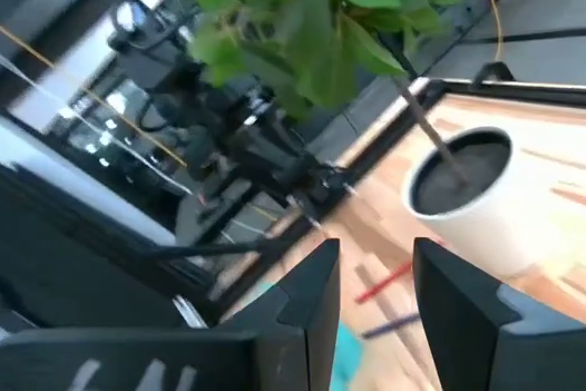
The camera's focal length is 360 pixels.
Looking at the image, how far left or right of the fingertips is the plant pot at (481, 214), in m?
0.116 meters right.
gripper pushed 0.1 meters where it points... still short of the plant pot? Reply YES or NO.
YES.
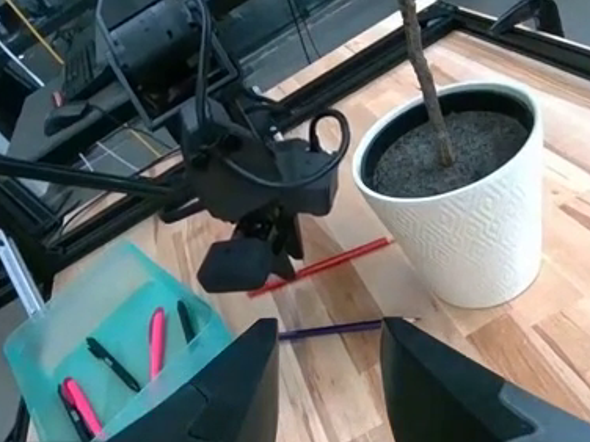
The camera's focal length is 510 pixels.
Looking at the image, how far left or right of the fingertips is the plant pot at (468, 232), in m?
0.109 meters right.
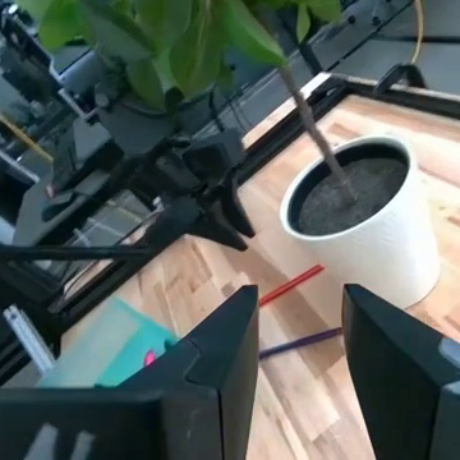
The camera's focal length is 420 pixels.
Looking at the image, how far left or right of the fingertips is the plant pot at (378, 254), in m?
0.086 meters right.
